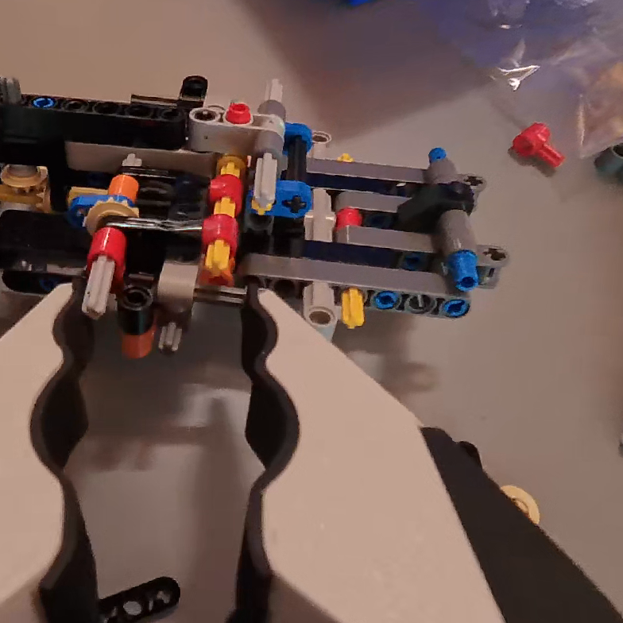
Q: Which has the larger depth value, point 543,452 or point 4,1?
A: point 4,1
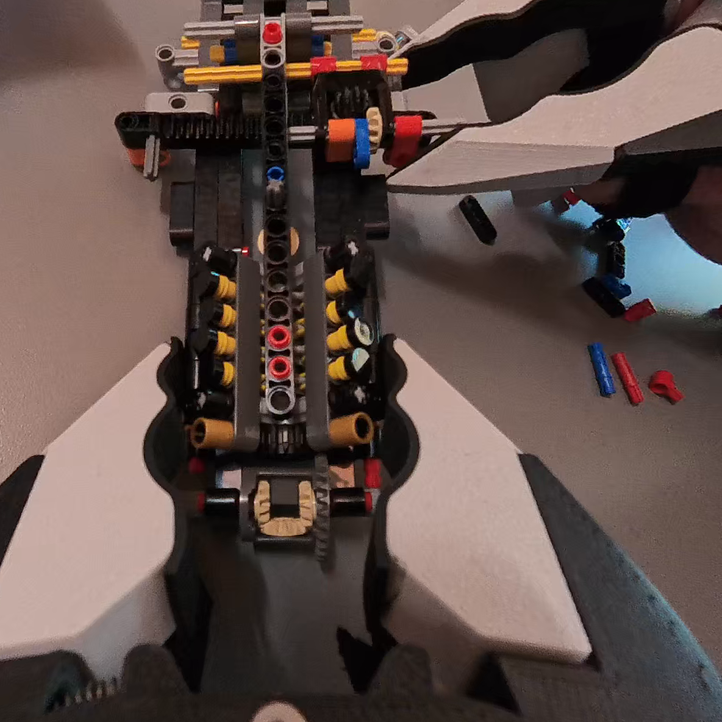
Q: Which has the larger depth value, point 582,635 or point 439,437?
A: point 439,437
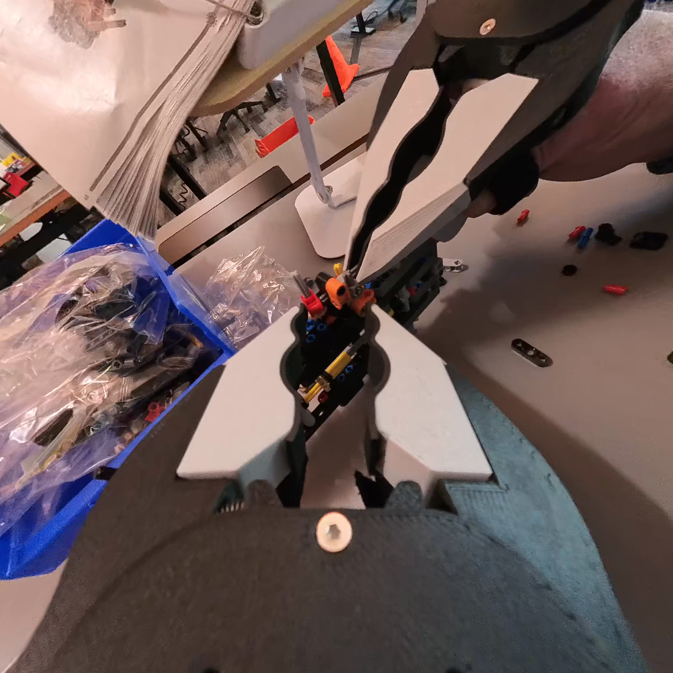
Q: Which has the larger depth value, point 220,26 or point 144,280?
A: point 144,280
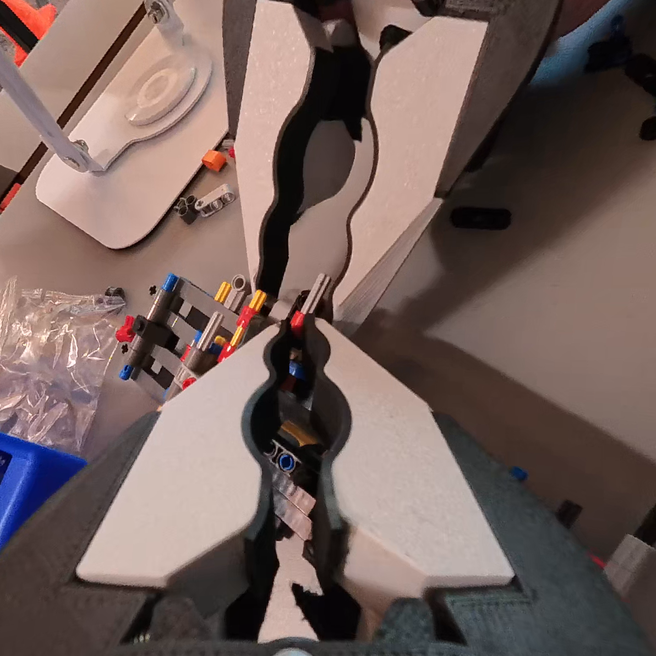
Q: Which has the larger depth value, point 163,213 or point 153,336?
A: point 163,213
